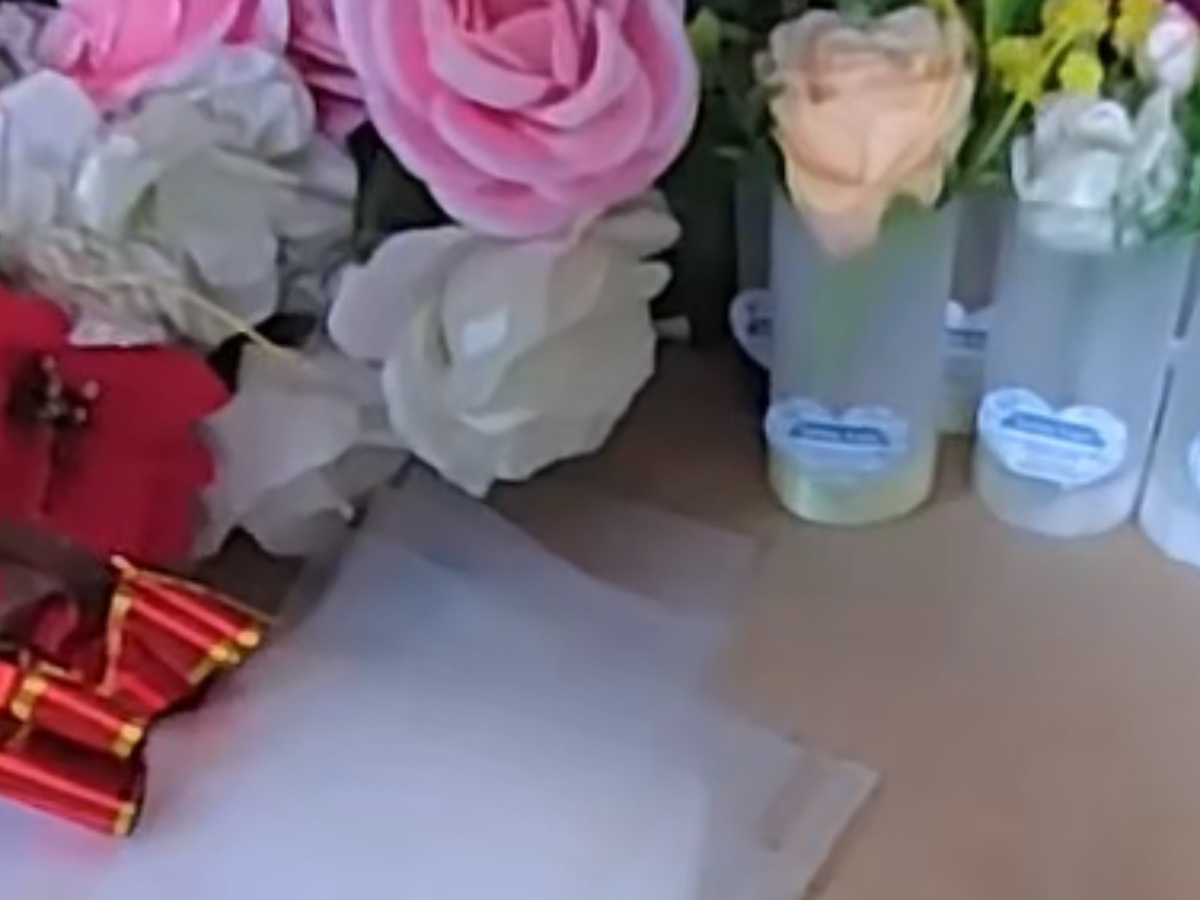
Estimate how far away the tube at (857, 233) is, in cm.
55.2
